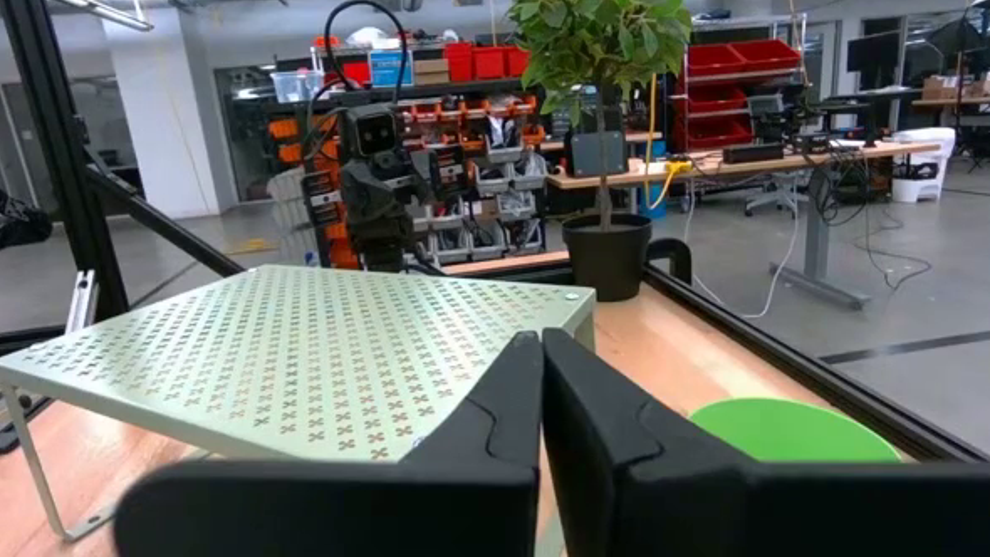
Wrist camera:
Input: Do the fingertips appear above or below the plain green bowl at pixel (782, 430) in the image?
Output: above
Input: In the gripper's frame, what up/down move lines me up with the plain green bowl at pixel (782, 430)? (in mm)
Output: 185 down
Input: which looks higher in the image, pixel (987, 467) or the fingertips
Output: the fingertips
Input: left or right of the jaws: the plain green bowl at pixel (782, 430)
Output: right
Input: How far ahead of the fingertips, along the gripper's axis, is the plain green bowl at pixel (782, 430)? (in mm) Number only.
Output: 207
